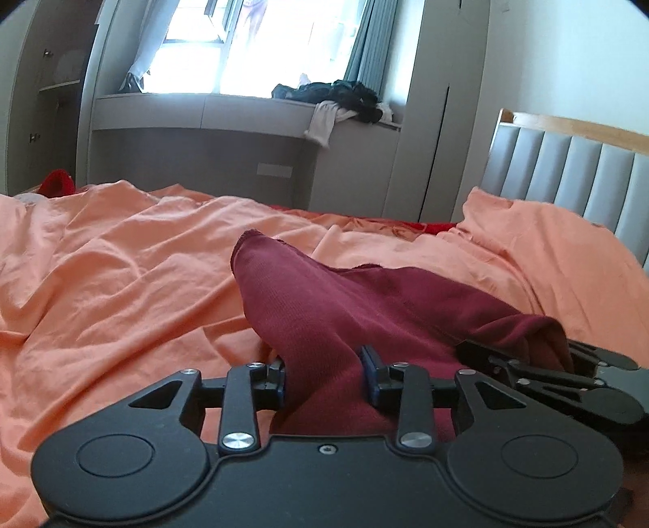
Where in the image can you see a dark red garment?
(349, 308)

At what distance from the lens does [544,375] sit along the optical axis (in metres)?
0.150

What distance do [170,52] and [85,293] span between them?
2283mm

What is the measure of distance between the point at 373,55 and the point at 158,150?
1650 millimetres

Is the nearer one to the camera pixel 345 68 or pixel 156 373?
pixel 156 373

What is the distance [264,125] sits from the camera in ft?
4.702

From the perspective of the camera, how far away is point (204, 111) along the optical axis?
131.0 centimetres

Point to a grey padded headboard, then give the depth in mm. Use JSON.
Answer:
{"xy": [568, 170], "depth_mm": 861}

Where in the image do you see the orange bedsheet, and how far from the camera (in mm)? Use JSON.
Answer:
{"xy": [122, 275], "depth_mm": 301}

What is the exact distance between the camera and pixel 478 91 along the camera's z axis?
157.1 centimetres

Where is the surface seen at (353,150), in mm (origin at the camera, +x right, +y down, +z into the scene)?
(126, -740, 1596)

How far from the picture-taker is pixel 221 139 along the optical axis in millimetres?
1794

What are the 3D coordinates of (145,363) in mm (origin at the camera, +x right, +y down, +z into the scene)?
(-145, 64, 198)

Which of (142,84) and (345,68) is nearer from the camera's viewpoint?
(142,84)

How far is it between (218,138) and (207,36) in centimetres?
88.4

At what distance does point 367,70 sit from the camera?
176.3cm

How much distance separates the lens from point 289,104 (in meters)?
1.412

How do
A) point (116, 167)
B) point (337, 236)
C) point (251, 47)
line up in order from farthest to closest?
point (251, 47)
point (116, 167)
point (337, 236)

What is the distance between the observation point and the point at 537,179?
3.335 feet

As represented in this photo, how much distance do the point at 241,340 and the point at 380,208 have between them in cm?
168.2
